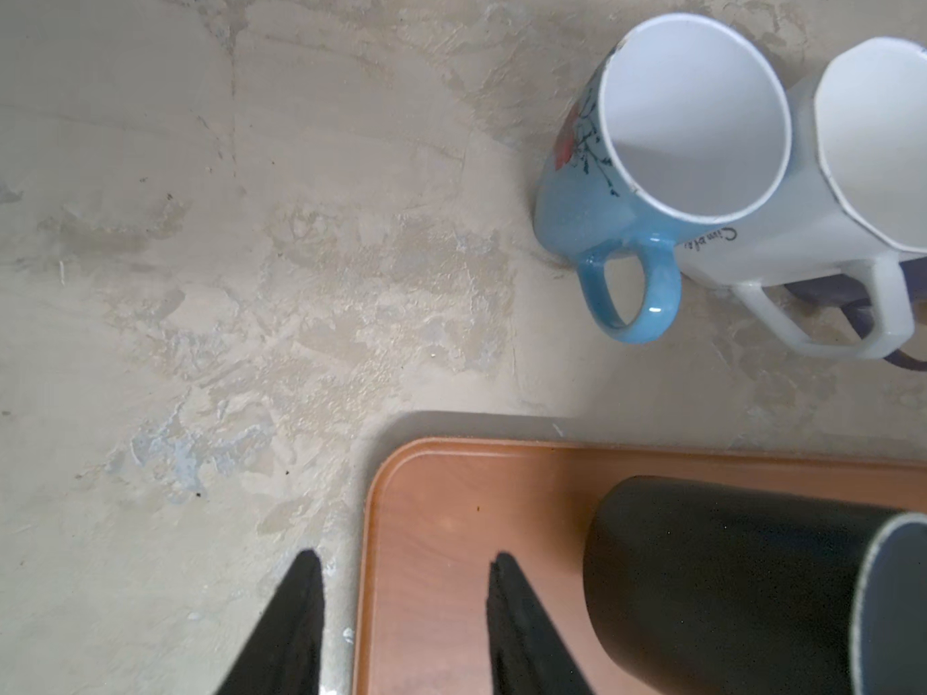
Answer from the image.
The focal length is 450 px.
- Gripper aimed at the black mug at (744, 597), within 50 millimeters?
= No
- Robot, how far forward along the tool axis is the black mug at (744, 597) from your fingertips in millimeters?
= 31
